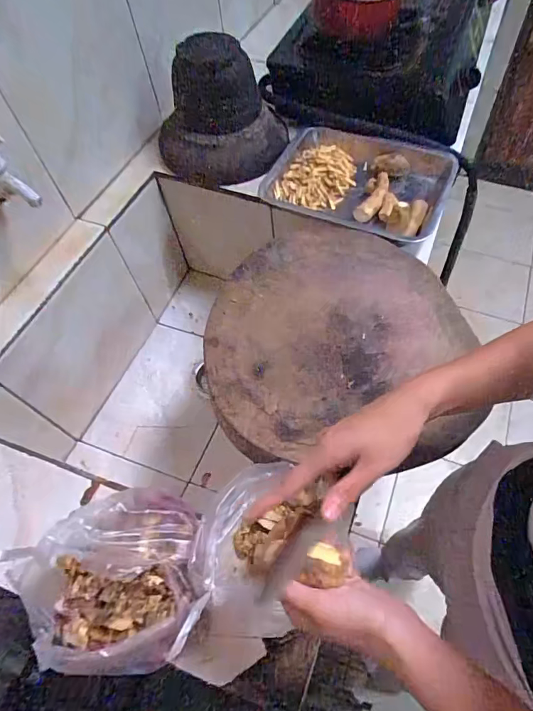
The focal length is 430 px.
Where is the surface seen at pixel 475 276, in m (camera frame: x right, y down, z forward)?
(0.888, -0.337, 1.733)

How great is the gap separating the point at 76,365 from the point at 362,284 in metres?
0.606

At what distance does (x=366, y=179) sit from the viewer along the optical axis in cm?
77.9

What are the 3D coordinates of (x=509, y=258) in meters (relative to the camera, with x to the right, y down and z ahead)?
(1.037, -0.413, 1.720)

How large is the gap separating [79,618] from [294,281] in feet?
1.483

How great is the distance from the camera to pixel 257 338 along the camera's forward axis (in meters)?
0.562

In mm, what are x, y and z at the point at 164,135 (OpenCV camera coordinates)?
(-193, -427, 850)

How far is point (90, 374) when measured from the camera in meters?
0.926

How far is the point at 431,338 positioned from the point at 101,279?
65.0 cm

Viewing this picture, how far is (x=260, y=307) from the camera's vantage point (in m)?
0.587

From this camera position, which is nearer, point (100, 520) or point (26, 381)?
point (100, 520)

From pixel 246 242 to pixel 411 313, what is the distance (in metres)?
0.480

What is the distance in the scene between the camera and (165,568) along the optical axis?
43.6 cm

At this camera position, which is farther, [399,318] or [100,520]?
[399,318]

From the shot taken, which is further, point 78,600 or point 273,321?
point 273,321

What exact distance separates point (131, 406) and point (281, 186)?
535mm

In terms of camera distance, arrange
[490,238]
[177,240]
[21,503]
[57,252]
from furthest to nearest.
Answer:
[490,238], [177,240], [57,252], [21,503]

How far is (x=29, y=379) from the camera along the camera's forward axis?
0.835 m

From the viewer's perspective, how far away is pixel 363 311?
0.575 meters

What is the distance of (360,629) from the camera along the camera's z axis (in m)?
0.273

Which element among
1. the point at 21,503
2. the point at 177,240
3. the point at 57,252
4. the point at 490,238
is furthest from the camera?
the point at 490,238

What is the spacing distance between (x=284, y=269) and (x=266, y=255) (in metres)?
0.040

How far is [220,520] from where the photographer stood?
1.398ft
